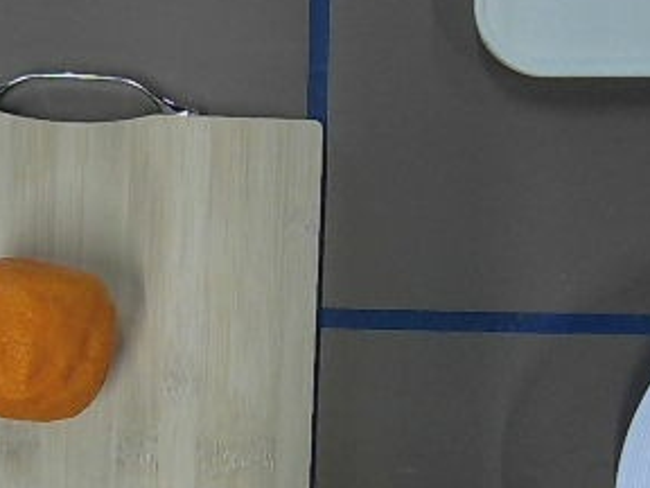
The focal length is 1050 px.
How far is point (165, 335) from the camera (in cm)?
51.2
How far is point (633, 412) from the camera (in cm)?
51.9
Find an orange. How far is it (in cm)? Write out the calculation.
Location: (37, 333)
Edges: (19, 418), (50, 263)
Size in the image = sqrt((50 - 19)**2 + (418 - 263)**2) = 158 px
True size ~ 7.0 cm
Distance = focal length * true size / size in the image = 1050 * 7.0 / 158 = 46.5 cm
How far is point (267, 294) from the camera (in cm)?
51.1
